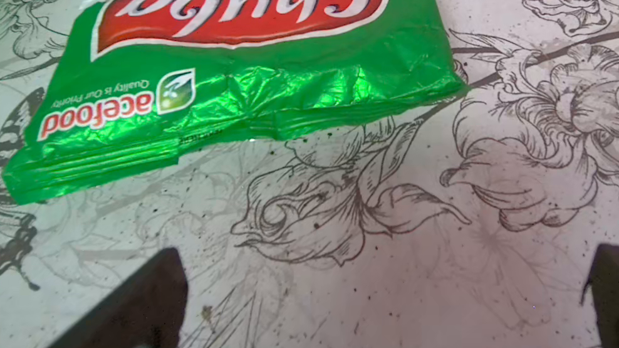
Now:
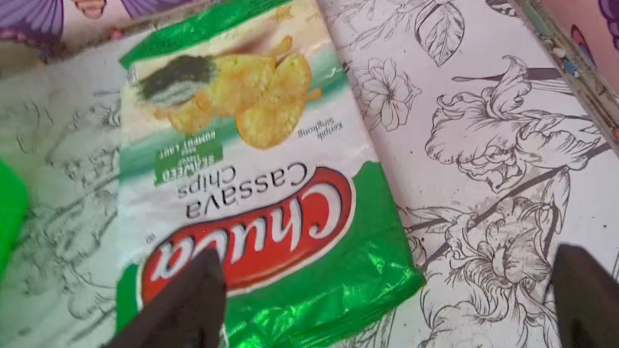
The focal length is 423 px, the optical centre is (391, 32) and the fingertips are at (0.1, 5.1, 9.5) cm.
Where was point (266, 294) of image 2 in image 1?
[257, 55]
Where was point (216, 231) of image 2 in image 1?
out of view
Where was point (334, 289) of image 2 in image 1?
[347, 68]
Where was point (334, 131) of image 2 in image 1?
out of view
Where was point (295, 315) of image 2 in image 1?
[289, 84]
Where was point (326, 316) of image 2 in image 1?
[328, 99]
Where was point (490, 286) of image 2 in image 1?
[551, 129]
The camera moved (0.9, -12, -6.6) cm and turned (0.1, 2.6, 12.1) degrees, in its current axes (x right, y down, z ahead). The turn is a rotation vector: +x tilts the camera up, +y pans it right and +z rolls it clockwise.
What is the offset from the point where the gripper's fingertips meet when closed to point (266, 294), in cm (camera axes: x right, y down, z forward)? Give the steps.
In image 1: (257, 55)
Lens distortion: small, but non-square pixels can throw off triangulation
Estimated depth ≈ 25.0 cm
Right of the camera ≈ -7.4 cm
Down from the camera ≈ 14.5 cm
Offset = (right, down, depth) - fingertips = (-7.4, 14.5, 25.0) - (0.1, 5.1, 9.5) = (-7.5, 9.4, 15.5) cm
Between the fingers? no
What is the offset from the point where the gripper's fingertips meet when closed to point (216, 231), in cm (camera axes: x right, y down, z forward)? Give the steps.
In image 1: out of view, so can't triangulate
Estimated depth ≈ 28.1 cm
Right of the camera ≈ -11.6 cm
Down from the camera ≈ 12.3 cm
Offset = (right, down, depth) - fingertips = (-11.6, 12.3, 28.1) - (0.1, 5.1, 9.5) = (-11.7, 7.2, 18.6) cm
Between the fingers? no
